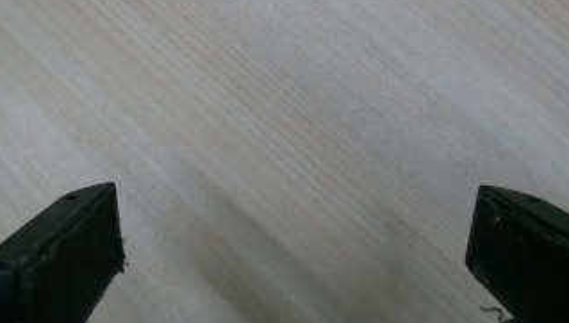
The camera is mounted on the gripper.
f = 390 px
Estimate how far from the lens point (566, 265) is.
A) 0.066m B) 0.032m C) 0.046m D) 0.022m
A)

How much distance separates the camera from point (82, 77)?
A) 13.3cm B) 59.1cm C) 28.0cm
A)

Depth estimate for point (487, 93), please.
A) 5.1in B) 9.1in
A)

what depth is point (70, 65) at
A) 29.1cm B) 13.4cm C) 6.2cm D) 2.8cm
B)

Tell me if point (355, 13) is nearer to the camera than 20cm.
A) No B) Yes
B)

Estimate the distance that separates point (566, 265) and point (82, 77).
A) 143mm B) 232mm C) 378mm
A)

